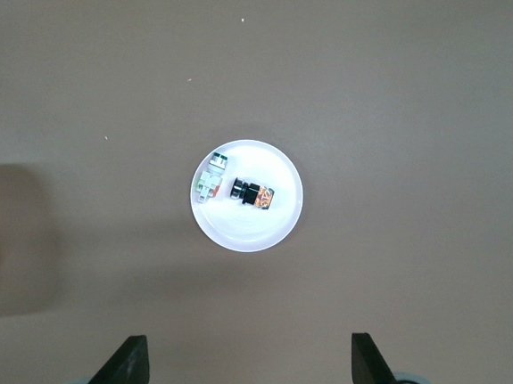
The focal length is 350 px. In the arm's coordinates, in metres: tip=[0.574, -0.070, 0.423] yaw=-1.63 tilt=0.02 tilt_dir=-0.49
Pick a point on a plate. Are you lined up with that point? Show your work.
Plate: pixel (244, 227)
Going straight down, the gripper lands at: (261, 226)
Offset right in the picture ≈ -0.030 m
Offset up in the picture ≈ -0.001 m
Picture right, in the arm's axes = (cos(yaw), sin(yaw)) = (cos(-1.63), sin(-1.63)) = (-0.059, -0.998)
Picture up, in the arm's axes = (-sin(yaw), cos(yaw)) = (0.998, -0.059)
Move = offset right × picture right + offset up × picture up = -0.030 × (-0.059, -0.998) + (-0.001) × (0.998, -0.059) = (0.001, 0.030) m
New position = tip + move = (0.574, -0.070) + (0.001, 0.030) = (0.575, -0.040) m
Distance to move = √(0.001² + 0.030²) = 0.030 m
Lined up (within 0.02 m)? 0.030 ≥ 0.02, so no
